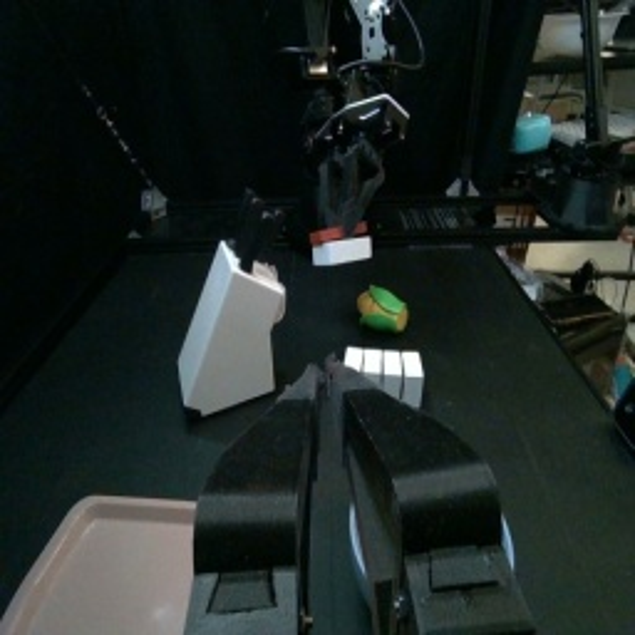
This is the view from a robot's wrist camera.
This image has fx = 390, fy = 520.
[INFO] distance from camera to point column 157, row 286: 69.9 centimeters
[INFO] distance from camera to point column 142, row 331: 60.4 centimeters
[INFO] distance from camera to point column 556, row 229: 84.0 centimeters
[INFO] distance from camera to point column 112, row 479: 41.0 centimeters
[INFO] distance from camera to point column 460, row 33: 88.3 centimeters
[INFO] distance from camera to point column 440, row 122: 95.6 centimeters
